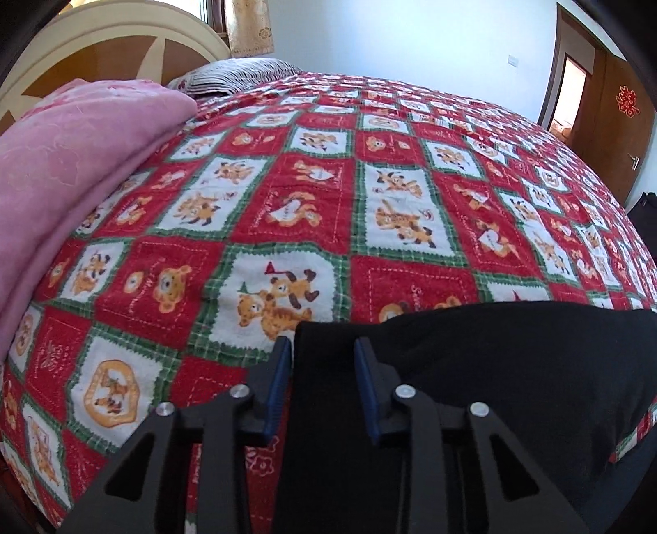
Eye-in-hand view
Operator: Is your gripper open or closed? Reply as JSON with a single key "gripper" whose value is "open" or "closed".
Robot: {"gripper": "open"}
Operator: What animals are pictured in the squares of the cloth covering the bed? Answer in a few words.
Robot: Cartoon teddy bears
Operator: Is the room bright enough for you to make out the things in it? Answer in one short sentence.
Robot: Yes, the room is well lit and its contents are easy to see.
Operator: How much distance separates the camera from the spot located at 472,370?
Robot: approx. 110 mm
Operator: How far off is the striped pillow located at 234,74 from whoever took this picture?
Robot: approx. 603 mm
